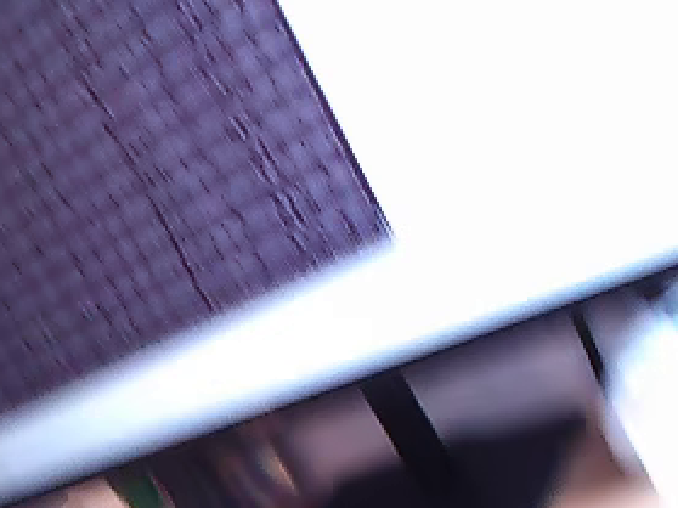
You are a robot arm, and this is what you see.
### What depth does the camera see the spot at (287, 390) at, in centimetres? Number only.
54.9

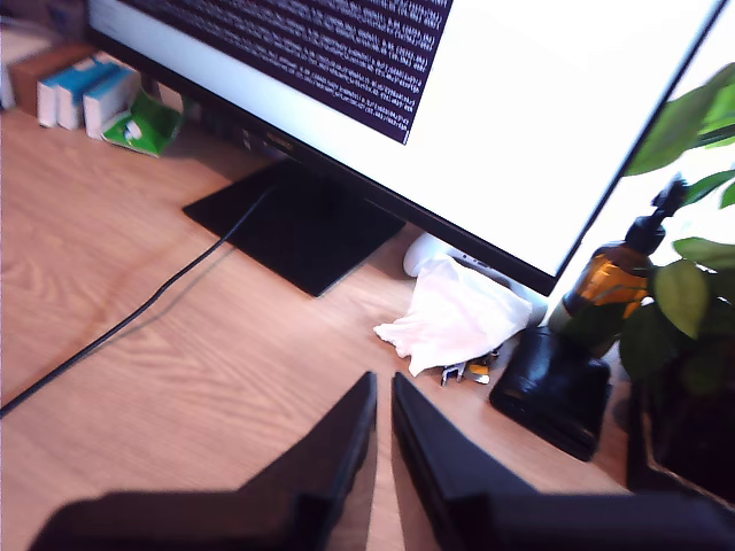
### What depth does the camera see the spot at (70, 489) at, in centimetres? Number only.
33.7

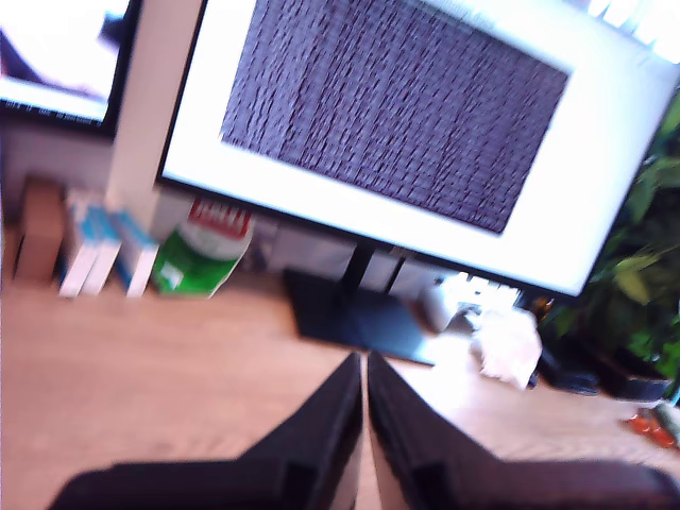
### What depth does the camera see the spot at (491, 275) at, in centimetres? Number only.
60.9

